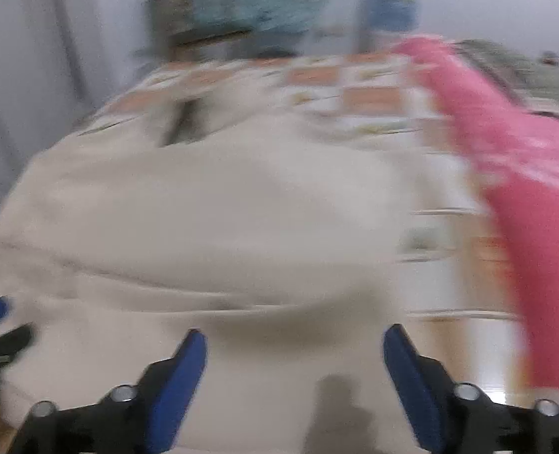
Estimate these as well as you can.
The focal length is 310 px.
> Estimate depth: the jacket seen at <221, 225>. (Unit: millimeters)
215 mm
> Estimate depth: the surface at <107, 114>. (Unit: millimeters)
459 mm
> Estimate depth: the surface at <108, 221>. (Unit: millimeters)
239 mm
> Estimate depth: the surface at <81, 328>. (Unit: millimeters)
186 mm
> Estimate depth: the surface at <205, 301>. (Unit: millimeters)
186 mm
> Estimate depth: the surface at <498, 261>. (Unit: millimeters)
192 mm
